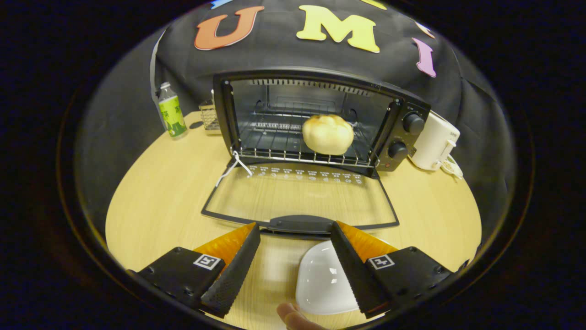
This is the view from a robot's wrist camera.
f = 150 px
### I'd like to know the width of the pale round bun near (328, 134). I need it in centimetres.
7.0 cm, roughly.

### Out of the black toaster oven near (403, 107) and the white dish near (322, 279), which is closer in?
That would be the white dish.

